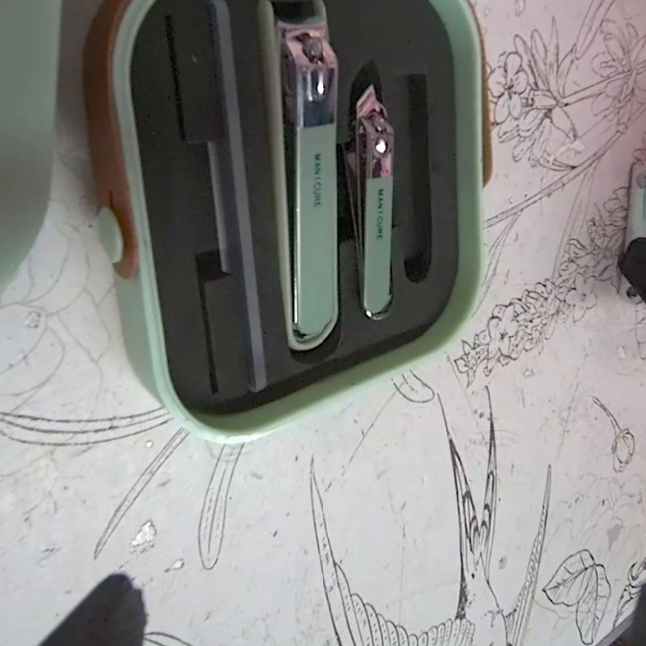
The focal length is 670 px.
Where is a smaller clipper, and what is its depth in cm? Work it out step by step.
Pixel: (369, 168)
Opposite edges: (371, 85), (371, 317)
Apparent size = 317 - 85 = 232 px
Physical size: about 6.1 cm
Depth = focal length * physical size / apparent size = 670 * 6.1 / 232 = 17.6 cm
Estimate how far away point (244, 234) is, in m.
0.16
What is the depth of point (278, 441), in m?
0.20
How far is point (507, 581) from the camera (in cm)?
28.1
